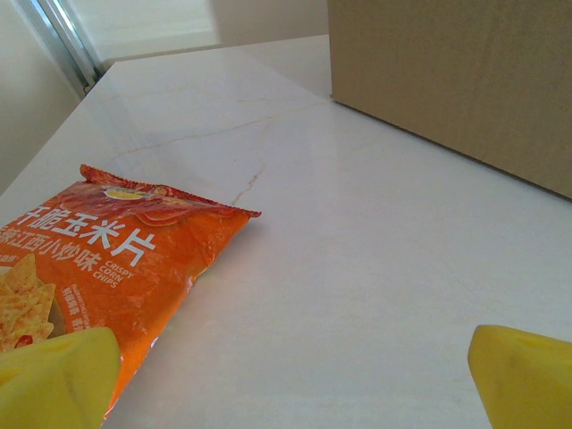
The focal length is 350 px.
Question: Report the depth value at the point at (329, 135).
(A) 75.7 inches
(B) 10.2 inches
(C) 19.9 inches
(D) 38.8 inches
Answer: (B)

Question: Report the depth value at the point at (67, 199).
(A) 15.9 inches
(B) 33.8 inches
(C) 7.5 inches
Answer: (C)

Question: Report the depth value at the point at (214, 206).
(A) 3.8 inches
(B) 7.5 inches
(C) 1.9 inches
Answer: (B)

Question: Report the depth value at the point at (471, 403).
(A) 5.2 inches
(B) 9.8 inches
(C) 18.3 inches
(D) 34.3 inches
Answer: (A)

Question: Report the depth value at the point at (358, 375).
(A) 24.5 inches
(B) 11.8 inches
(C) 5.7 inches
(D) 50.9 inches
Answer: (C)

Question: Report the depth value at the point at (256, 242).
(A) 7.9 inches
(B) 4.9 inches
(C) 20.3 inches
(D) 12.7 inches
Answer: (A)

